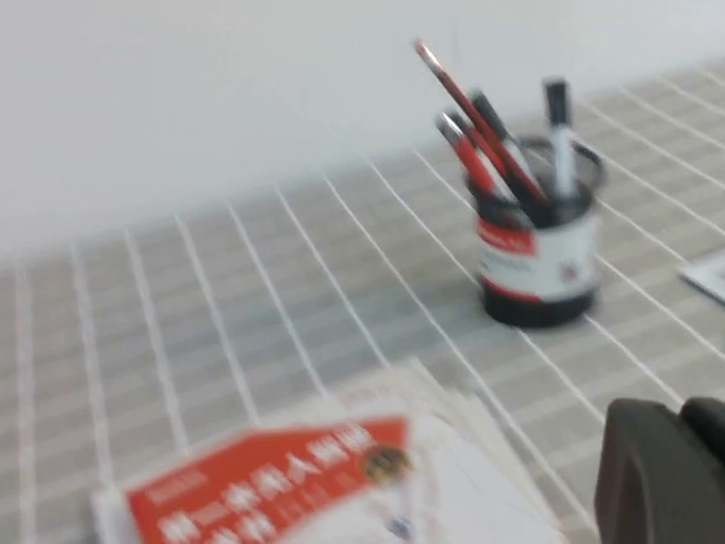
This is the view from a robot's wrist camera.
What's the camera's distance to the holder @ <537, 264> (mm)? From where the picture was taken, the holder @ <537, 264> is about 511 millimetres away.
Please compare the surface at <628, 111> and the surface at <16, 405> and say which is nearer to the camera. In the comparison between the surface at <628, 111> and the surface at <16, 405>, the closer to the camera is the surface at <16, 405>.
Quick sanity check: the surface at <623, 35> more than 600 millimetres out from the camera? yes
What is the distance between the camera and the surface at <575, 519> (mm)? The range from the camera to the surface at <575, 519> is 401 millimetres.
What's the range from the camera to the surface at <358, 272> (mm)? Along the camera's viewing axis, the surface at <358, 272> is 616 millimetres out.
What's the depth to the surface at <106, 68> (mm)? The distance from the camera to the surface at <106, 68> comes out to 657 millimetres.
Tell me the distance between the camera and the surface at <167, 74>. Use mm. From the viewpoint of this photo, the surface at <167, 74> is 678 millimetres away.
